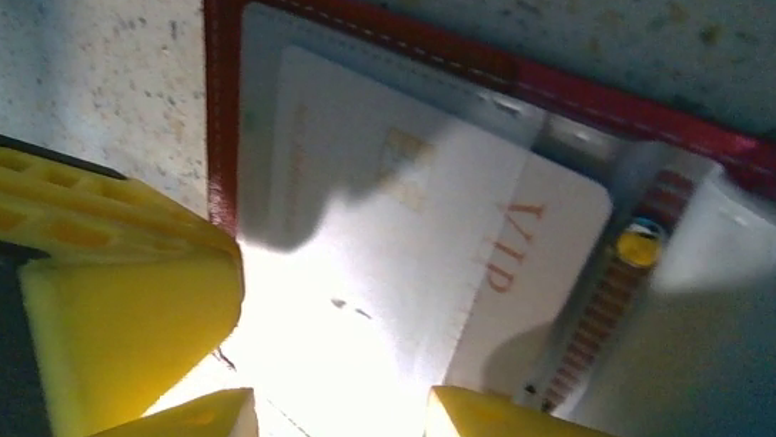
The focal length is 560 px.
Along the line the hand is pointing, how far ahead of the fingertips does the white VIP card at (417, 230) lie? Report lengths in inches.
0.3 inches

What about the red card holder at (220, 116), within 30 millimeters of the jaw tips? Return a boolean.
false

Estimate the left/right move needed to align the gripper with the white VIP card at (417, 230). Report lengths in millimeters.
12 millimeters right

